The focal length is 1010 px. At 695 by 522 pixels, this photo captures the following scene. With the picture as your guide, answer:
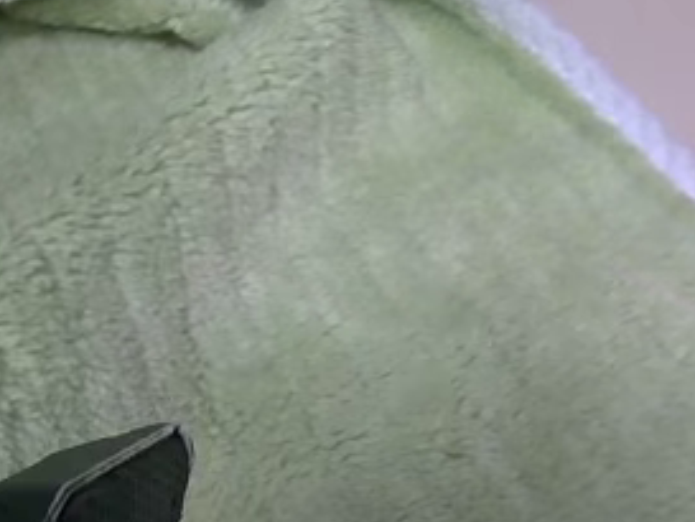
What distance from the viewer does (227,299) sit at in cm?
15.8

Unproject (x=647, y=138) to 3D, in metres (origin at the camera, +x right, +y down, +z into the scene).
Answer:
(0.059, -0.024, 0.197)

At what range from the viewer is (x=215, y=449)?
0.468 feet

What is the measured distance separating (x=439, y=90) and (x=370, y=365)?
6.5 centimetres

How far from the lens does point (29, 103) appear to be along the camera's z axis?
0.194m

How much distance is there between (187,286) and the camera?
156mm

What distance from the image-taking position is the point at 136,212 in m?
0.157

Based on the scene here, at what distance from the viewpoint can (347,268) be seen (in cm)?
16.7

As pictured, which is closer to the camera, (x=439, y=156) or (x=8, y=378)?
(x=8, y=378)

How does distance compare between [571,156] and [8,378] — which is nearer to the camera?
[8,378]

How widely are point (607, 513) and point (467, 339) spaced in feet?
0.121

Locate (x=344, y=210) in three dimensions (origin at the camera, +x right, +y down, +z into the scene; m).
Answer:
(0.000, -0.008, 0.175)

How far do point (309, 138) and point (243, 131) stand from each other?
0.042 feet

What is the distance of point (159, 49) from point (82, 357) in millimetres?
82

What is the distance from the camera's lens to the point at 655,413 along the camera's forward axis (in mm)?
151

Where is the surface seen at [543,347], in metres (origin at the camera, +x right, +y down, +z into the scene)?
(0.032, 0.014, 0.161)

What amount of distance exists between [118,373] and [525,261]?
7.1 centimetres

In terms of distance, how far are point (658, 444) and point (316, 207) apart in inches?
2.69

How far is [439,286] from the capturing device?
0.550 ft

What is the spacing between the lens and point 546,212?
7.13 inches
